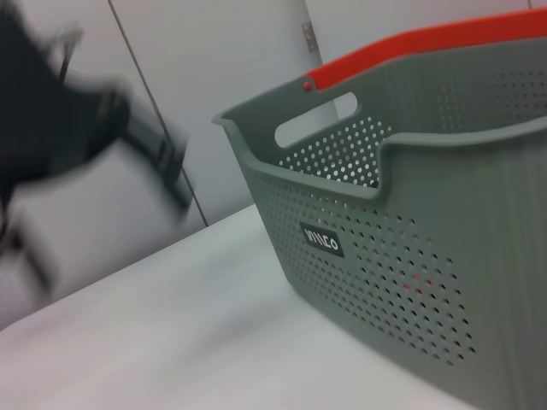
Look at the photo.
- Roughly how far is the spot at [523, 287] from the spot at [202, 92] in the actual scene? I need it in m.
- approximately 0.619 m
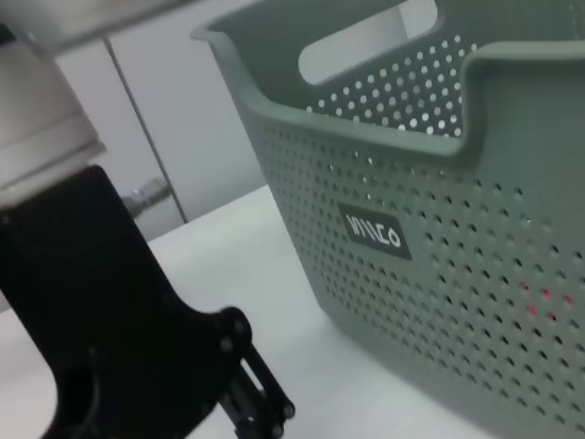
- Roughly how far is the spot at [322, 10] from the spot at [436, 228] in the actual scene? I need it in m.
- approximately 0.246 m
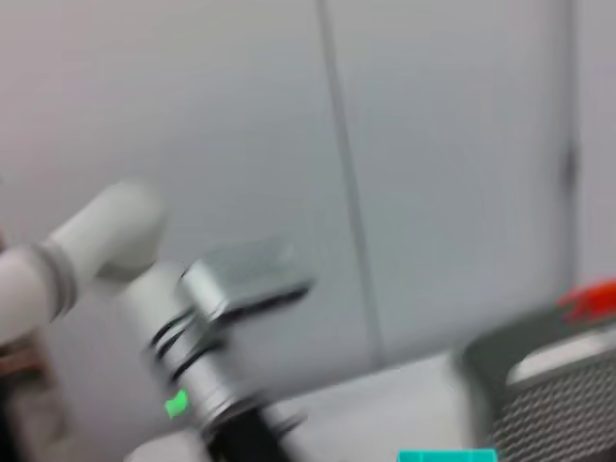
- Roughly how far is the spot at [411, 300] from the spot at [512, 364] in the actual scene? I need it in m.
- approximately 0.299 m
